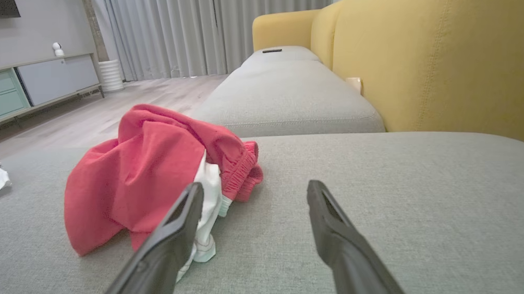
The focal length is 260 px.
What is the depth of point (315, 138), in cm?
44.9
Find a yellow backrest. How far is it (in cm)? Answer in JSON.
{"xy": [456, 37], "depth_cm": 48.5}
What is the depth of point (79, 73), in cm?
256.8
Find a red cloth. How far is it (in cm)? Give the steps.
Pixel: (132, 175)
Opposite edges: (64, 208), (233, 134)
Apparent span = sqrt((233 - 64)**2 + (208 - 134)**2) = 184 px
Physical span ~ 15.8 cm
Depth = focal length * physical span / apparent span = 260 * 15.8 / 184 = 22.3 cm
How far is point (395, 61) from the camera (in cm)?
64.8
